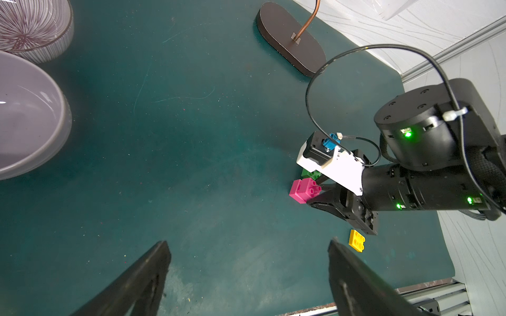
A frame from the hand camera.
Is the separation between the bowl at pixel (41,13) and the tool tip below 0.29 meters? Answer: No
